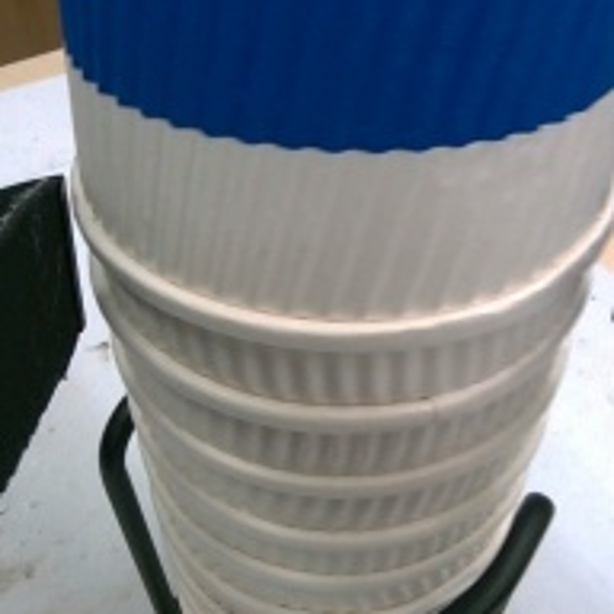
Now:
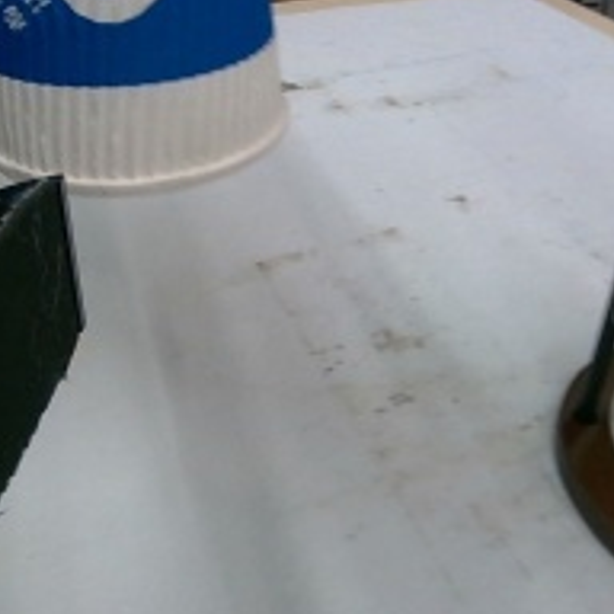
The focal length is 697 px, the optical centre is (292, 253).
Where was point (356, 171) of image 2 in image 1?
out of view
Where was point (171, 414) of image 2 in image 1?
out of view
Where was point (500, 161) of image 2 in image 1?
hidden
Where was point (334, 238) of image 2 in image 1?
out of view
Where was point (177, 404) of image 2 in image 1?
out of view
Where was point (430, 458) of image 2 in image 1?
out of view
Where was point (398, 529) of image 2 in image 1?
out of view
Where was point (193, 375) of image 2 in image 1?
out of view
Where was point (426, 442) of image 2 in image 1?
out of view
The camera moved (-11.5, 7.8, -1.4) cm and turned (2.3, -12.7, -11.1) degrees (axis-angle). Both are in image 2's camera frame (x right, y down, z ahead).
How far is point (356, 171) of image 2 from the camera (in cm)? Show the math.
Match in image 1: out of view, so can't triangulate
Depth by eye ~ 39.5 cm
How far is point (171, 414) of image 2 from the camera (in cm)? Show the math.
Match in image 1: out of view, so can't triangulate
Depth by eye ~ 25.9 cm
